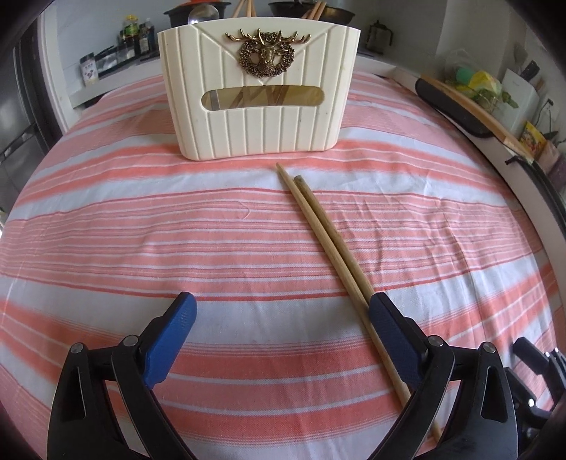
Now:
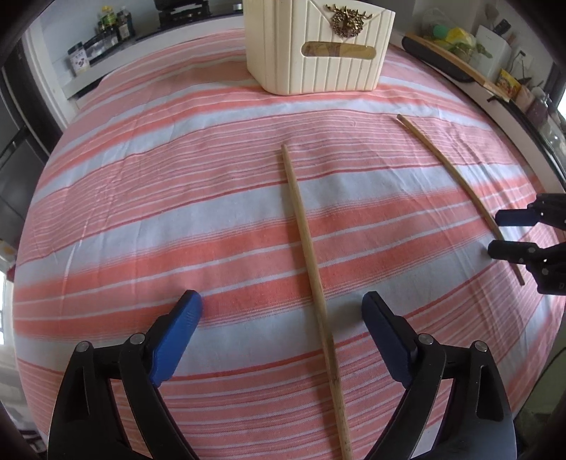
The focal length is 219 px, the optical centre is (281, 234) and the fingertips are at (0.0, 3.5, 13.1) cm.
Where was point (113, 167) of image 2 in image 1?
[46, 219]
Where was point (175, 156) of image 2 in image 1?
[72, 230]
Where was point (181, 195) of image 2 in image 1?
[61, 274]
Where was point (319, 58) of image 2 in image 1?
[229, 111]
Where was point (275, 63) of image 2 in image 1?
[177, 120]
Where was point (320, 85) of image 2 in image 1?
[239, 147]
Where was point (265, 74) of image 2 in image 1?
[176, 132]
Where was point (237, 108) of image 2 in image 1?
[137, 178]
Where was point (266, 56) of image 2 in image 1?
[173, 112]
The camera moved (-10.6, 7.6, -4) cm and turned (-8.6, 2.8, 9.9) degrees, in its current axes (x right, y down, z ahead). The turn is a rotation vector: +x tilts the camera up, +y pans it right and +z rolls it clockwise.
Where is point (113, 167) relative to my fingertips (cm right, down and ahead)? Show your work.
In image 1: (46, 219)
Lens distortion: too large to triangulate
Depth ≈ 15.9 cm
Right of the camera ≈ -16.4 cm
Down from the camera ≈ -6.5 cm
Offset = (right, down, depth) - fingertips = (-16.4, -6.5, 15.9) - (0.0, 3.5, 13.1) = (-16.4, -10.0, 2.8) cm
Would closing now pinch that exact spot? no
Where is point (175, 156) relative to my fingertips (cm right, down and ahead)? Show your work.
In image 1: (72, 230)
Lens distortion: too large to triangulate
Depth ≈ 16.2 cm
Right of the camera ≈ -8.9 cm
Down from the camera ≈ -6.6 cm
Offset = (right, down, depth) - fingertips = (-8.9, -6.6, 16.2) - (0.0, 3.5, 13.1) = (-8.9, -10.1, 3.1) cm
Would closing now pinch that exact spot? no
